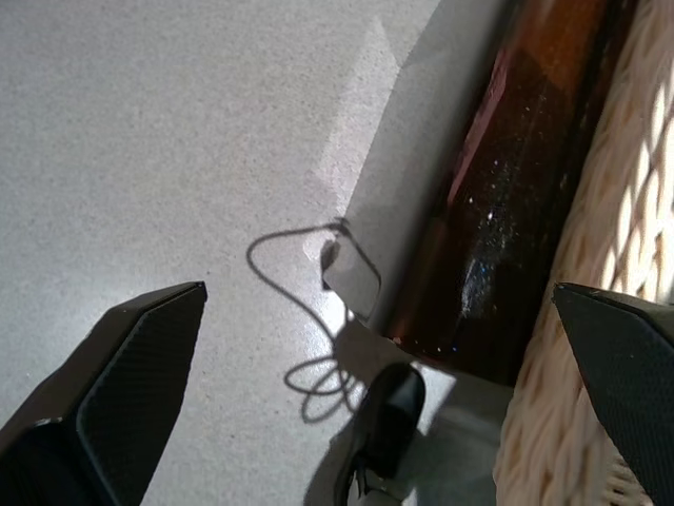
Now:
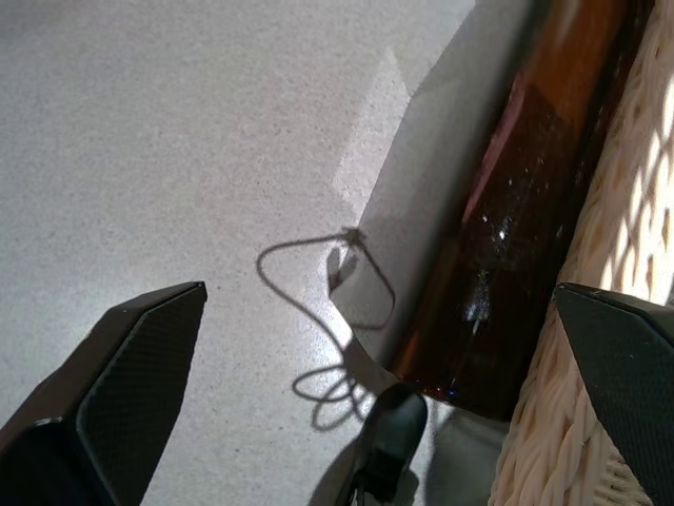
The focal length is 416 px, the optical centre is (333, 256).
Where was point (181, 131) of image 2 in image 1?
[163, 110]
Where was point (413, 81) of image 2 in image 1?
[402, 51]
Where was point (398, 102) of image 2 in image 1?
[387, 74]
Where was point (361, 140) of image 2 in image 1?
[350, 114]
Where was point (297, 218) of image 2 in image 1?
[286, 197]
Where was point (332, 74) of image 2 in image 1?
[318, 46]
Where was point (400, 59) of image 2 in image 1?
[388, 28]
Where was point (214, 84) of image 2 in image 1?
[195, 60]
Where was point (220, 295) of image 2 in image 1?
[210, 281]
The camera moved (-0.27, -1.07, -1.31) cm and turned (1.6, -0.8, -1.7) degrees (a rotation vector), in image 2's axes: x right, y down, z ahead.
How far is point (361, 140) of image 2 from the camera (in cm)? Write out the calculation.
Same point in image 1: (350, 114)
Lens distortion: small
With the camera's turn undone = (350, 114) rotated by (-1.6, 0.8, 1.7) degrees = (360, 127)
Shift in y = 127 - 140 = -13 px
Pixels from centre = 127 - 256 = -129 px
Depth = (focal length * move down - pixels from centre * move ahead) / shift = (416 * (-1.07) - (-129) * (-1.31)) / (-13) = (-445.12 - 168.99) / (-13) = -614.11 / (-13) = 47.2 cm
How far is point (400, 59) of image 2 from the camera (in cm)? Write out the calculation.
Same point in image 1: (388, 28)
Lens distortion: small
With the camera's turn undone = (388, 28) rotated by (-1.6, 0.8, 1.7) degrees = (400, 44)
Shift in y = 44 - 59 = -15 px
Pixels from centre = 44 - 256 = -212 px
Depth = (focal length * move down - pixels from centre * move ahead) / shift = (416 * (-1.07) - (-212) * (-1.31)) / (-15) = (-445.12 - 277.72) / (-15) = -722.84 / (-15) = 48.2 cm
